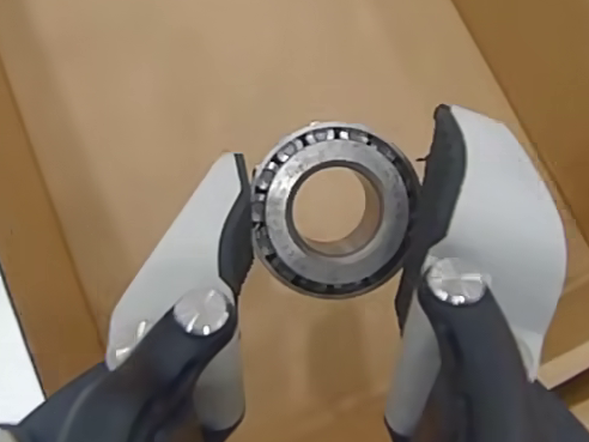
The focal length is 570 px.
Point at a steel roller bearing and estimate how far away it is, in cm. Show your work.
Location: (345, 266)
Opposite edges: (314, 295), (348, 124)
Size in pixels = sqrt((348 - 314)^2 + (295 - 124)^2) = 174 px
Physical size: about 3.7 cm
Distance from the camera = focal length * physical size / size in pixels = 570 * 3.7 / 174 = 12.1 cm
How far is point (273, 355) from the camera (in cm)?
22.5
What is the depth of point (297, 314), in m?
0.23
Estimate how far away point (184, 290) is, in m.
0.09
